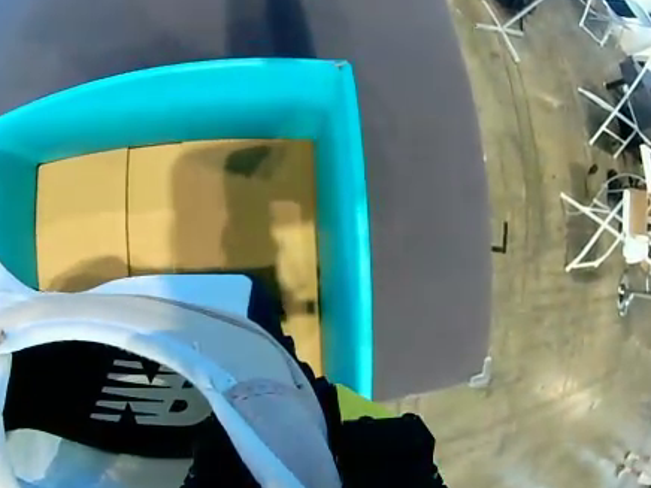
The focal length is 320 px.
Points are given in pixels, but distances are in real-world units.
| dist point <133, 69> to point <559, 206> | 1.890 metres |
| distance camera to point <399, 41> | 0.370 metres |
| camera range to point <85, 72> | 0.286 metres |
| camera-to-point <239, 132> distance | 0.305 metres |
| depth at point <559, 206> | 1.400 metres |
